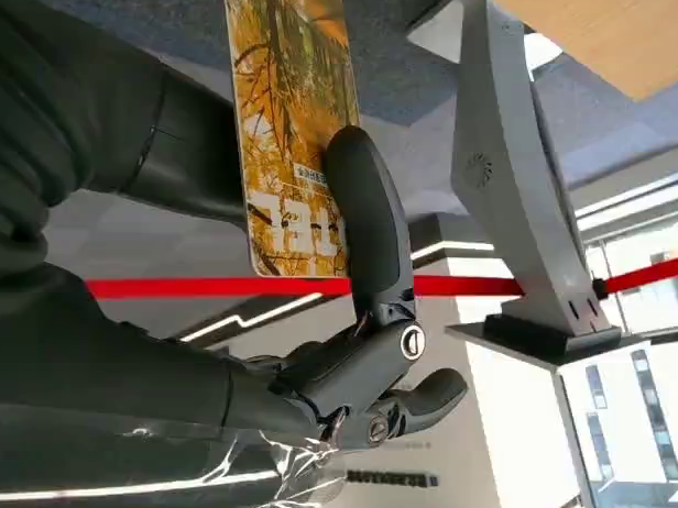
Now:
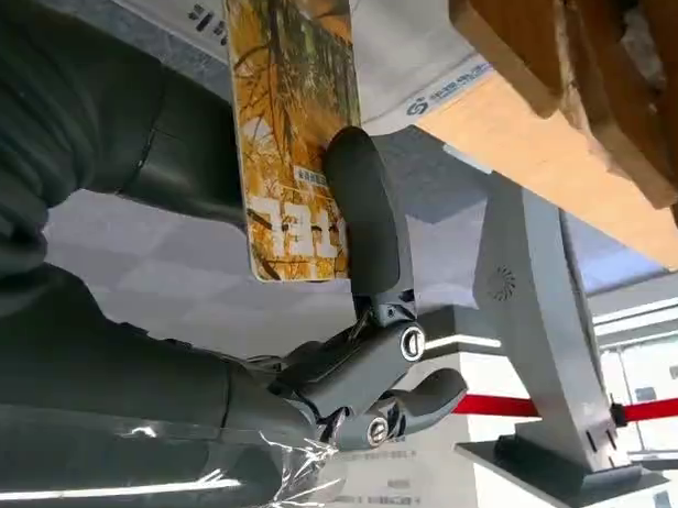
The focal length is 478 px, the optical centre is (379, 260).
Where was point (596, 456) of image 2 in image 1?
[578, 322]
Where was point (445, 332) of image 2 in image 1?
[431, 239]
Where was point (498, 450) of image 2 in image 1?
[486, 328]
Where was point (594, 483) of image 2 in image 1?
[577, 345]
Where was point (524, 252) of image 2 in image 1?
[498, 135]
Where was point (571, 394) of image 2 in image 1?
[553, 268]
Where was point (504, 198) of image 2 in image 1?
[473, 77]
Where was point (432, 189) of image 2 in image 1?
[402, 88]
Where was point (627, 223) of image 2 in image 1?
[586, 35]
